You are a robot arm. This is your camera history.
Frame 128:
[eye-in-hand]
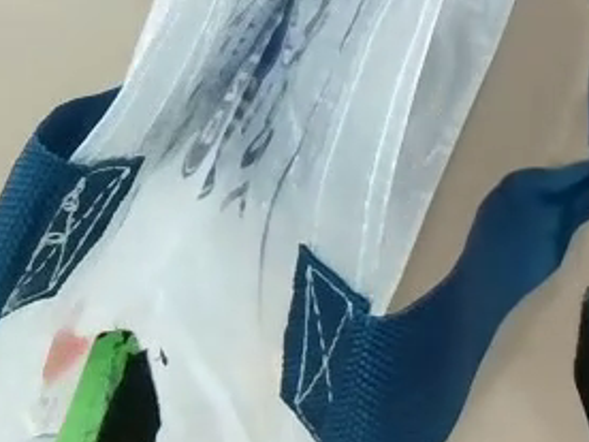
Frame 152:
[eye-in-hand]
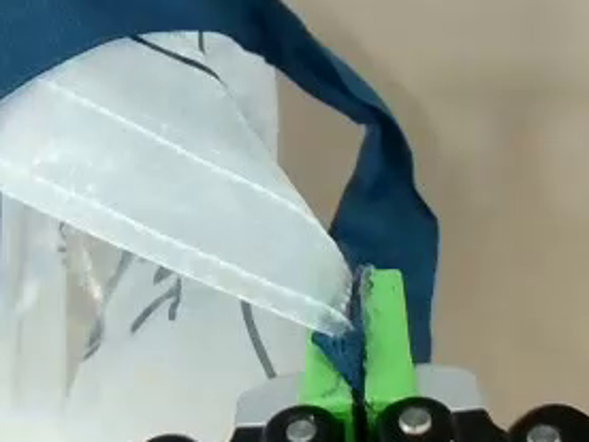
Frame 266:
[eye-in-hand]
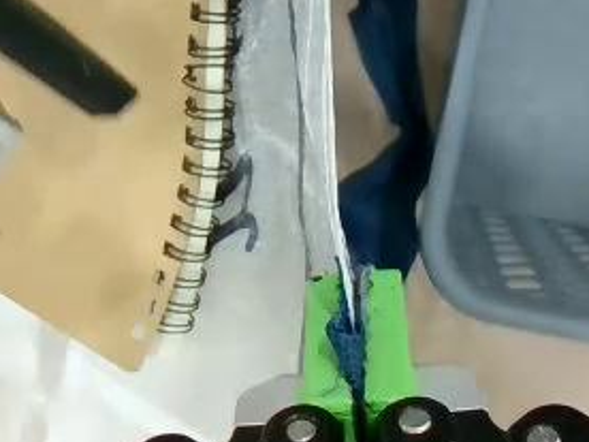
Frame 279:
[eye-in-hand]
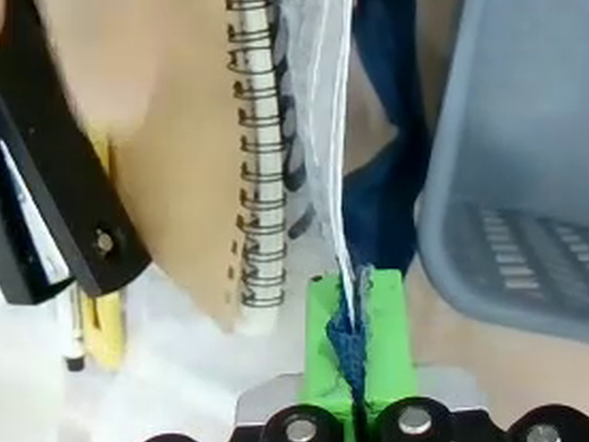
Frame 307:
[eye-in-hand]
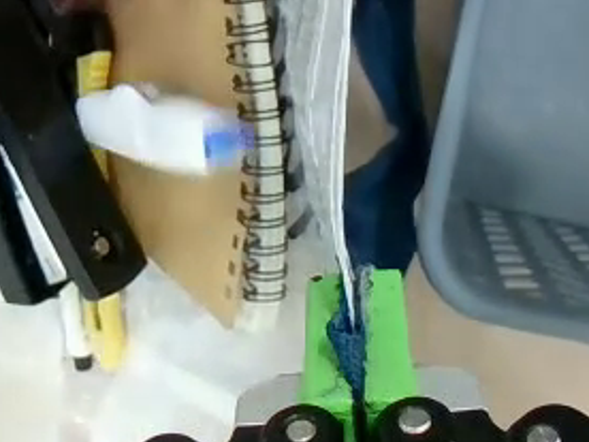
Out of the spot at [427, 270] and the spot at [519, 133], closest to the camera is the spot at [427, 270].
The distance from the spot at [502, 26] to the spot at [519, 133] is 5cm.
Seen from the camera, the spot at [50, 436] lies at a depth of 35cm.
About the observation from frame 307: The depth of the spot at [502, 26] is 33cm.
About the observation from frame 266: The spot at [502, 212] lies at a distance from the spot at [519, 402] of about 10cm.
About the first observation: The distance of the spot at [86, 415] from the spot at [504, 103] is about 26cm.
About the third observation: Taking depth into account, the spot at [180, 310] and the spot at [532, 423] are 16cm apart.
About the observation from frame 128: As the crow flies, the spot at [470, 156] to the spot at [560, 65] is 6cm.
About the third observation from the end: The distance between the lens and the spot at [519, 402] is 37cm.
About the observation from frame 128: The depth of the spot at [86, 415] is 12cm.
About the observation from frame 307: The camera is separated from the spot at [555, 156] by 34cm.
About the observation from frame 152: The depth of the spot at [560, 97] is 37cm.
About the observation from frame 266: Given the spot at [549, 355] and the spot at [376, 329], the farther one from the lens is the spot at [549, 355].
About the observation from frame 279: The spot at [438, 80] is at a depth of 34cm.
